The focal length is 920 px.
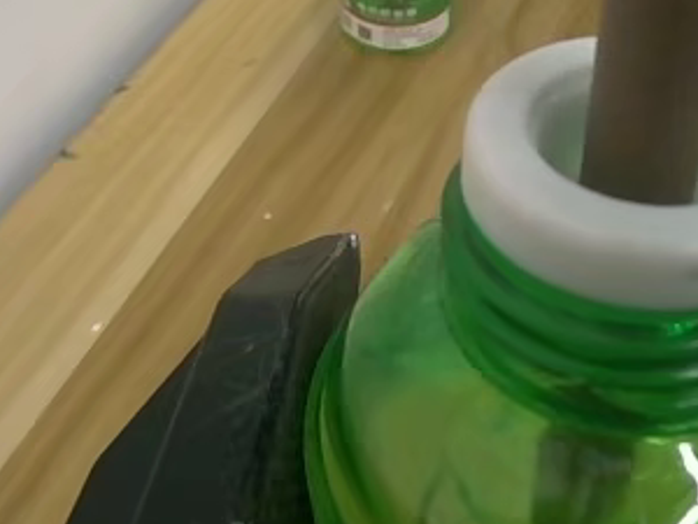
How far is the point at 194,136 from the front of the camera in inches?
12.46

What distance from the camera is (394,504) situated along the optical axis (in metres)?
0.07

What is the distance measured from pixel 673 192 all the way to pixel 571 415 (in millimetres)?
17

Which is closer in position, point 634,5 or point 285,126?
point 634,5

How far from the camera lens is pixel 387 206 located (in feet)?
0.96

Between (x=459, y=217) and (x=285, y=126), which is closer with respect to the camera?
(x=459, y=217)

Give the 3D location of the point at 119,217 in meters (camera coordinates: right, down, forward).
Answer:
(-0.070, -0.014, 0.297)

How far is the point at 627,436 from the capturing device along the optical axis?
0.199 ft

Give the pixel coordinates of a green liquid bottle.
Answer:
(601,485)

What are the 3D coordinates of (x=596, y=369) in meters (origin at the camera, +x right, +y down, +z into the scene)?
(0.016, 0.007, 0.059)

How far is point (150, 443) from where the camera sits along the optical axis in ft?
0.23

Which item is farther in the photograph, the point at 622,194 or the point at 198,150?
the point at 198,150

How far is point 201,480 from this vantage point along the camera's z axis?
0.209ft

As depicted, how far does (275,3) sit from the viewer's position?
1.165ft

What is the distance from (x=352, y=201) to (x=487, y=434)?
235 millimetres

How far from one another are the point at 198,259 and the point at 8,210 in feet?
0.21

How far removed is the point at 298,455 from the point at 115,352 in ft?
0.68

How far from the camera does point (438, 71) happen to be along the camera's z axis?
329mm
